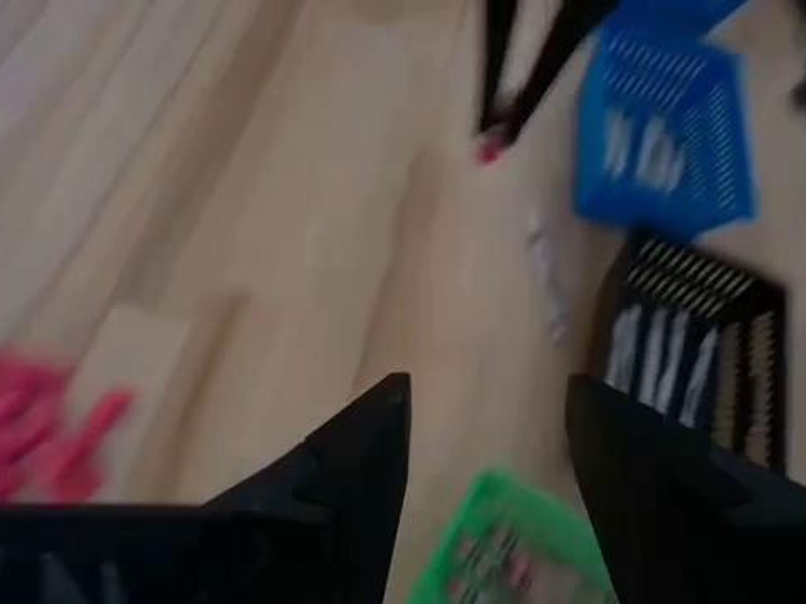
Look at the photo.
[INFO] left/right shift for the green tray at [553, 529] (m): right by 0.043
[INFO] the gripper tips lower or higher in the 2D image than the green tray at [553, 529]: higher
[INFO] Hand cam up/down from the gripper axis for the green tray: down
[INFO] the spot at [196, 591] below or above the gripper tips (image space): below
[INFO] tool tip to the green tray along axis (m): 0.113
